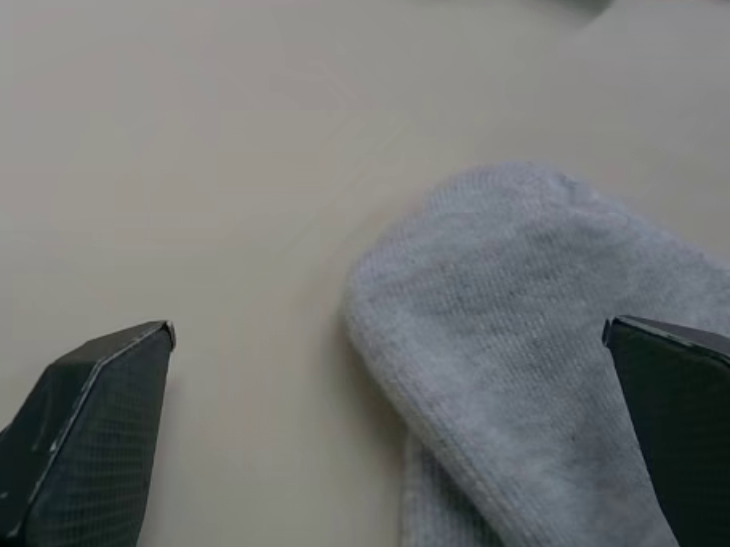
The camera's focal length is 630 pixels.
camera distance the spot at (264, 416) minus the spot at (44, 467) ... 1.8 inches
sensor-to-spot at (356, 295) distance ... 4.5 inches
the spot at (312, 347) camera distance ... 4.4 inches
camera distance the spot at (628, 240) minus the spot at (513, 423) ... 1.2 inches
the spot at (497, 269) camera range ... 4.6 inches
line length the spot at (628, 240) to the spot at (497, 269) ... 1.2 inches
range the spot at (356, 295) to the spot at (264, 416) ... 1.1 inches
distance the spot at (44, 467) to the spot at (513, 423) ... 2.6 inches
